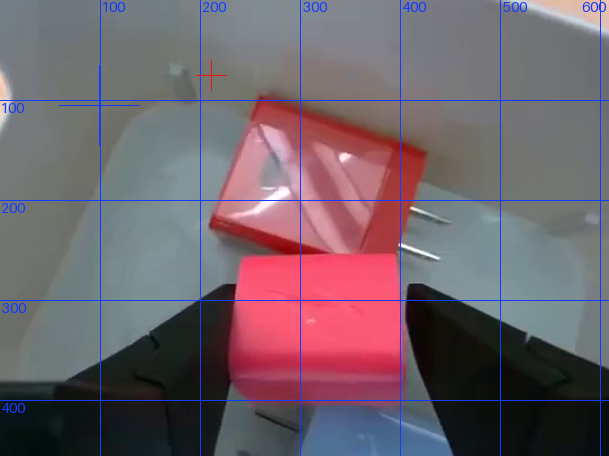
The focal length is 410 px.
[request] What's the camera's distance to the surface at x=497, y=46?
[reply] The estimated depth of the surface at x=497, y=46 from the camera is 3.7 in.
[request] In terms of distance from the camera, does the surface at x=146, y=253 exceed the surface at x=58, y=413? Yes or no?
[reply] Yes
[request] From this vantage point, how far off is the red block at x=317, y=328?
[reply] In camera coordinates, the red block at x=317, y=328 has a depth of 3.5 in.
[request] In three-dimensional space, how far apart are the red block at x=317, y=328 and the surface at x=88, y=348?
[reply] The distance of the red block at x=317, y=328 from the surface at x=88, y=348 is about 3.7 in.
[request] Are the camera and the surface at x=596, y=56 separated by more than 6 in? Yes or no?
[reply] No
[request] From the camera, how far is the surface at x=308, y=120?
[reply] The depth of the surface at x=308, y=120 is 5.3 in.
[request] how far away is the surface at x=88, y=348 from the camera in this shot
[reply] From the viewpoint of this photo, the surface at x=88, y=348 is 5.4 in away.
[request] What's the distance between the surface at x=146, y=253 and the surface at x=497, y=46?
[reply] The straight-line distance between the surface at x=146, y=253 and the surface at x=497, y=46 is 4.9 in.
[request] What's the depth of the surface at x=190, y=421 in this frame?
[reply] The surface at x=190, y=421 appears at a camera distance of 2.7 in.
